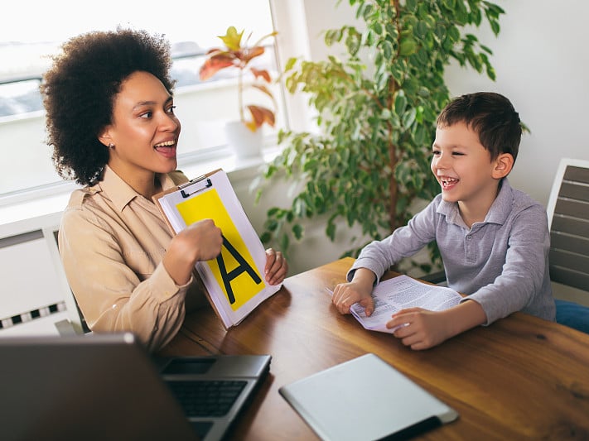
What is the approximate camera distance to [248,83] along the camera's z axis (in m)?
2.47

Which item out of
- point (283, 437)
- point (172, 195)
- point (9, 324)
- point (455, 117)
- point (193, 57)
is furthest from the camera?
point (193, 57)

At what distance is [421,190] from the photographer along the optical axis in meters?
2.16

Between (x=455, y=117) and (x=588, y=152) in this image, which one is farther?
(x=588, y=152)

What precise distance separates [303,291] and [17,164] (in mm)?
1489

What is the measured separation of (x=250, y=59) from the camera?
2278 millimetres

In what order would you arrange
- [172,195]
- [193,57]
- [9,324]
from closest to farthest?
[172,195] < [9,324] < [193,57]

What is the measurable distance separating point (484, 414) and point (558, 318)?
0.85m

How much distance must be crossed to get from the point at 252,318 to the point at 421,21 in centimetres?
123

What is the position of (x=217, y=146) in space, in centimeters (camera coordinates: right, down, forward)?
(-37, -36, 253)

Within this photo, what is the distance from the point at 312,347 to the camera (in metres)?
0.98

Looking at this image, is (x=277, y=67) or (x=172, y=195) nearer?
(x=172, y=195)

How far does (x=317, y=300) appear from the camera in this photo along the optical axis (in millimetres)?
1191

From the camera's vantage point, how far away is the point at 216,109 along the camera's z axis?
248 centimetres

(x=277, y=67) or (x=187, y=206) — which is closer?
(x=187, y=206)

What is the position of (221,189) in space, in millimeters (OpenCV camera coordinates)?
(-166, -72, 1196)

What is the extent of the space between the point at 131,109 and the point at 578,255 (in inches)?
50.5

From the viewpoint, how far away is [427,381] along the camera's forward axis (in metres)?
0.82

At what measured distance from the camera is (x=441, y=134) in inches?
51.1

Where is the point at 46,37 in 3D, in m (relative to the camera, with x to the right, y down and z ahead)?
(-0.99, -0.73, 2.11)

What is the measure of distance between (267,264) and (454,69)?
5.56 ft

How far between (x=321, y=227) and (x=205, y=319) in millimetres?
1358

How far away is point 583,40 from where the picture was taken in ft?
6.45
